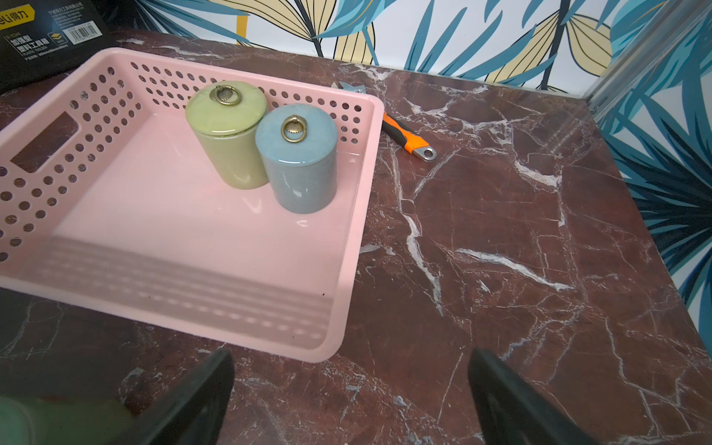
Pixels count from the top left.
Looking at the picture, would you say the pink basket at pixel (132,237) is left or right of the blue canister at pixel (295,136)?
Left.
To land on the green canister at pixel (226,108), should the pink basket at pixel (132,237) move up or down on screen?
Up.
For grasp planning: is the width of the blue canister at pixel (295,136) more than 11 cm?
No.
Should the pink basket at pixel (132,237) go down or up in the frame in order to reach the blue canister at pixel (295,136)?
Up.
